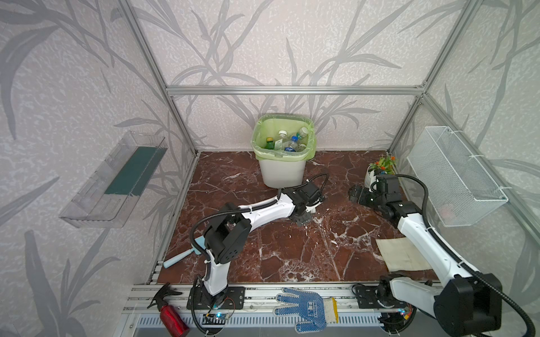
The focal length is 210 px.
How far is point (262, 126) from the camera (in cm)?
93.9
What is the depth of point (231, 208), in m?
0.507
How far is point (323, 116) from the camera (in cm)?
112.0
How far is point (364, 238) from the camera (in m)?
0.902
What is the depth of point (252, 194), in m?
1.052
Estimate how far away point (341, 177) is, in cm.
111.7
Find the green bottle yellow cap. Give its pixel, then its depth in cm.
(270, 145), 103.2 cm
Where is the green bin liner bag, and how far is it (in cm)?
(265, 126), 96.8 cm
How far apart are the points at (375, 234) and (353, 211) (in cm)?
13.5
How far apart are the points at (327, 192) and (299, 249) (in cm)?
32.9
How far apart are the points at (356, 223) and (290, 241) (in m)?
0.311
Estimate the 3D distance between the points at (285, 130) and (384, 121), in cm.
57.1
